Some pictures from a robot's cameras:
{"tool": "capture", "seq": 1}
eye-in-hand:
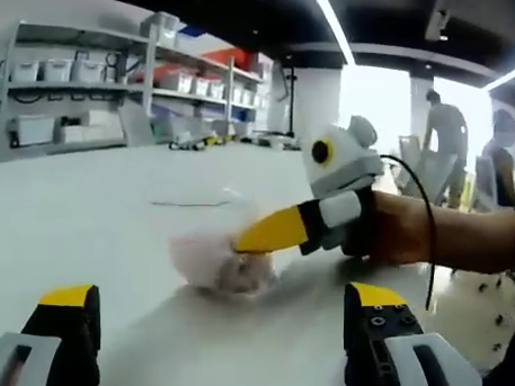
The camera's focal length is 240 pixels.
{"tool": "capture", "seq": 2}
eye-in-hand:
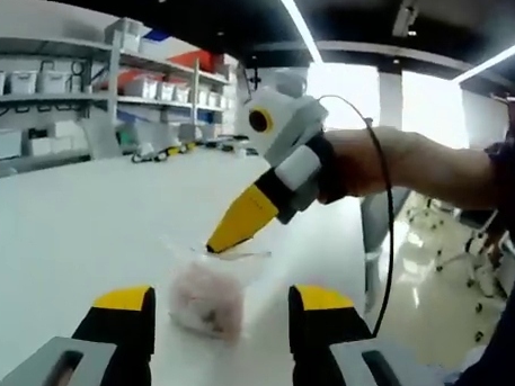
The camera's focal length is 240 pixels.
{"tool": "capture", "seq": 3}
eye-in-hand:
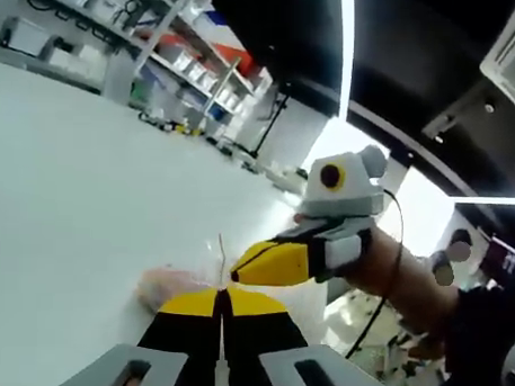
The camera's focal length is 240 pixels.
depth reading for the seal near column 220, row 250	0.34 m
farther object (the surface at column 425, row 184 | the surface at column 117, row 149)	The surface at column 425, row 184
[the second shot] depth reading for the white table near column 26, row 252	0.22 m
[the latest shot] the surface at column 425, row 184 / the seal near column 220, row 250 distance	6.03 m
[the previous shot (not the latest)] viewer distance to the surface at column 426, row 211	3.33 m
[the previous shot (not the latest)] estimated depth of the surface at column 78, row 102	1.86 m
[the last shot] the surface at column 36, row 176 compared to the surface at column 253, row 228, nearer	The surface at column 36, row 176
